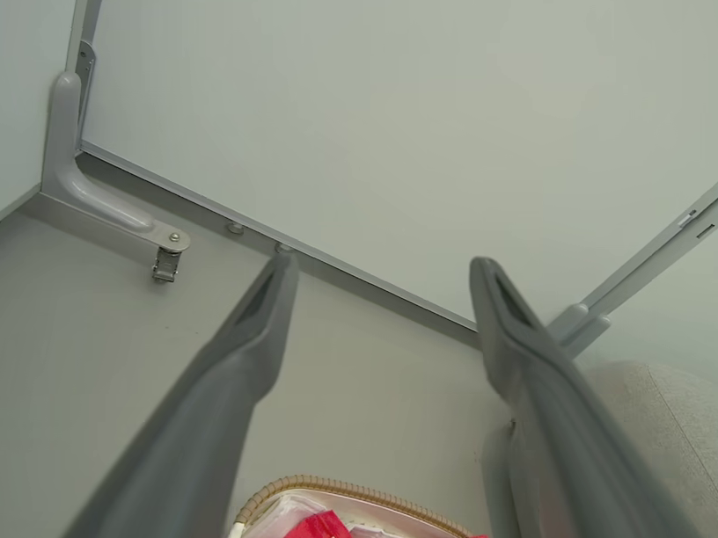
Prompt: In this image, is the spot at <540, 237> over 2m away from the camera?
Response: No

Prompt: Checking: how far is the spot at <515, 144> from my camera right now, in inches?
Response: About 26.9in from the camera.

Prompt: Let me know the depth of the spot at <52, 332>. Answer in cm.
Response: Looks like 57.1cm.

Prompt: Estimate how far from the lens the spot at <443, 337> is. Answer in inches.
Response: 38.1in from the camera.

